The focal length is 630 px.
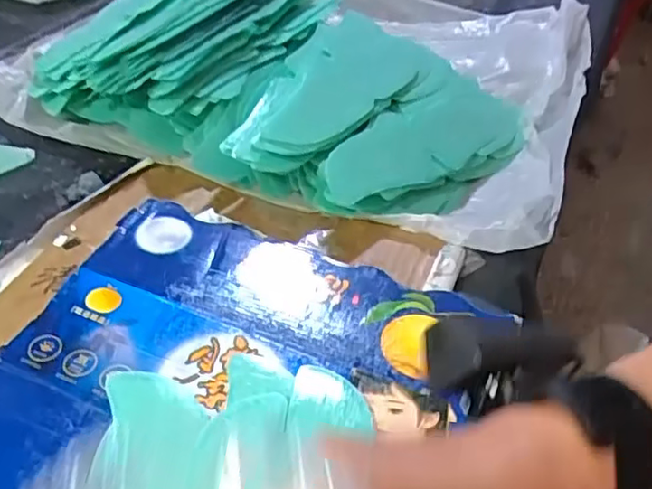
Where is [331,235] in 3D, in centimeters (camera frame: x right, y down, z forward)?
(0.4, -0.7, 50.9)

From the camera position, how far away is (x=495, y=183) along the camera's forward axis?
0.585 meters

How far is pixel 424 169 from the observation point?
1.813 feet

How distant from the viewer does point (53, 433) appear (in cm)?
35.7

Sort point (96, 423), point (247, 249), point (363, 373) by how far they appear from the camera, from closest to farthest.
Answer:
point (96, 423), point (363, 373), point (247, 249)

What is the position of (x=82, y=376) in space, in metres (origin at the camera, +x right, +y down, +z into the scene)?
(-0.154, 0.084, 0.389)

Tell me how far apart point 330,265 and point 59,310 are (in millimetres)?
195

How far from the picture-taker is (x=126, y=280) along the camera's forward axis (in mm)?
451

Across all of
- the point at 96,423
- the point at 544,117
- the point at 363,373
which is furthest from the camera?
the point at 544,117

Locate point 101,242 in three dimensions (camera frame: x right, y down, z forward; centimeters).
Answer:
(-17.4, -0.1, 48.4)

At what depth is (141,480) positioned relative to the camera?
335 millimetres

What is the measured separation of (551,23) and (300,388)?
1.882 feet

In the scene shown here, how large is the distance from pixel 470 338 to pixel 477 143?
0.376 metres

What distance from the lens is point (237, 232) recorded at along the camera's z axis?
0.500 metres

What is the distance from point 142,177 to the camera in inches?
22.11

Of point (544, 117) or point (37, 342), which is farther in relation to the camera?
point (544, 117)

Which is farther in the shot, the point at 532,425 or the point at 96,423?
the point at 96,423

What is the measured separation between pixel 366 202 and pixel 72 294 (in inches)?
9.28

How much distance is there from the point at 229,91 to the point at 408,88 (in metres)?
0.167

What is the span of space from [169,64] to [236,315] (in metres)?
0.259

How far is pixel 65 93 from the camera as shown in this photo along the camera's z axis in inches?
24.01

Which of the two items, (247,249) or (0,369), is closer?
(0,369)

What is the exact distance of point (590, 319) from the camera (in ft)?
5.007
